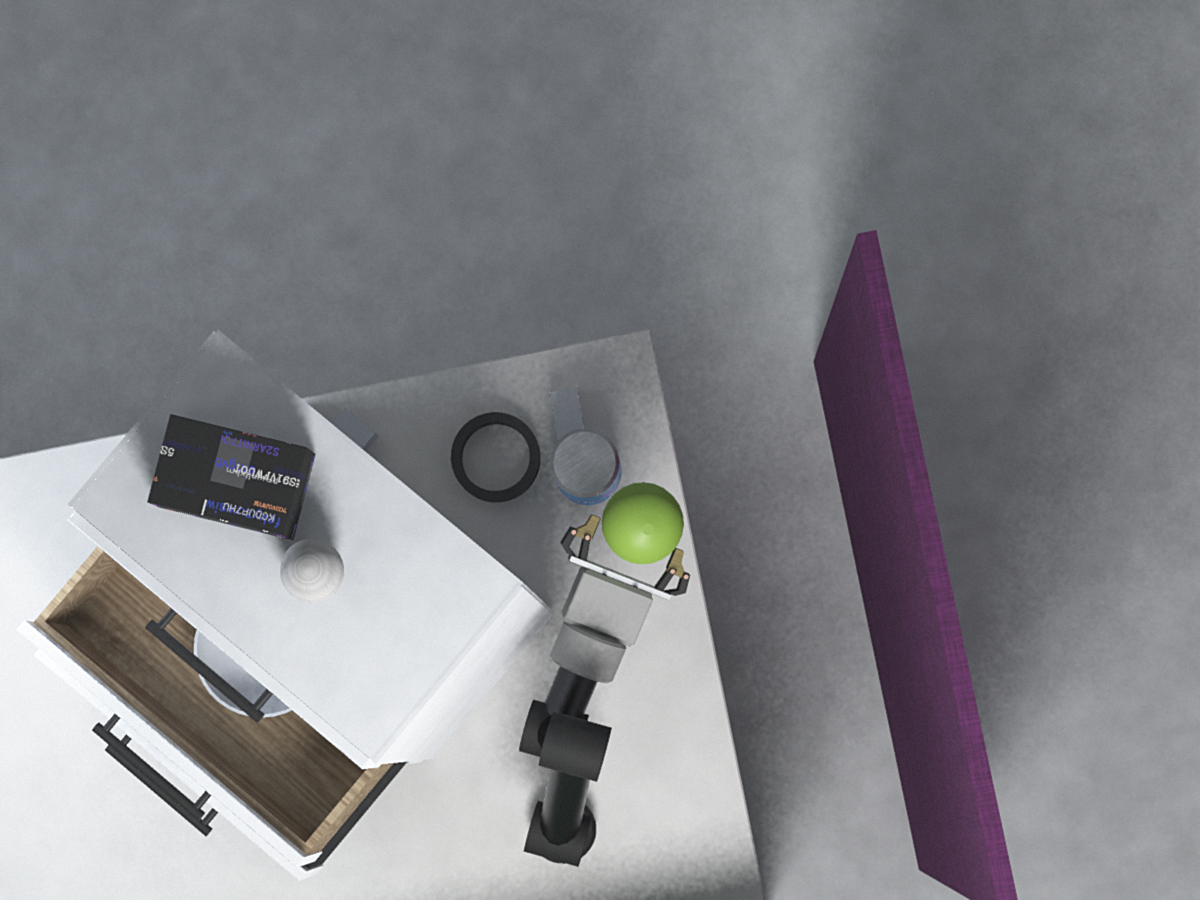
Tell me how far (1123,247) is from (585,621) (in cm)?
125.6

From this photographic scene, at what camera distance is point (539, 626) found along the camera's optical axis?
116.73 inches

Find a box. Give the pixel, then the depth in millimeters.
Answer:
[231, 477], 2414 millimeters

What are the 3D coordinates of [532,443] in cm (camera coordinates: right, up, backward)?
(-7.4, 0.7, -301.0)

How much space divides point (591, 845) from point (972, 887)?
1.342ft

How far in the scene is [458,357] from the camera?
3713mm

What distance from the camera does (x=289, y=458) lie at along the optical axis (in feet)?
7.919

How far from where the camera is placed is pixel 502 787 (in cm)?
299.6

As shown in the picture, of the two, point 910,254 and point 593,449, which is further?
point 910,254

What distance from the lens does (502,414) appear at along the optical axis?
9.889 feet

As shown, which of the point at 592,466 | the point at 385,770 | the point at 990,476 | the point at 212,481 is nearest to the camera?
the point at 212,481

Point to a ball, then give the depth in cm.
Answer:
[312, 570], 240.5 cm

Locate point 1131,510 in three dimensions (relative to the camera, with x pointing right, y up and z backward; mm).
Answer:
(710, -81, -3663)

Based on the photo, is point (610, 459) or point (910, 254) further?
point (910, 254)

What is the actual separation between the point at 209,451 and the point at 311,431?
104mm

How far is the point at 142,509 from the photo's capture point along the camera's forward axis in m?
2.472

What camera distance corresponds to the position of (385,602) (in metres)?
2.457

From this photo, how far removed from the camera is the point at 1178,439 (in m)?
3.671

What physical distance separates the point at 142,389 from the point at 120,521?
50.09 inches
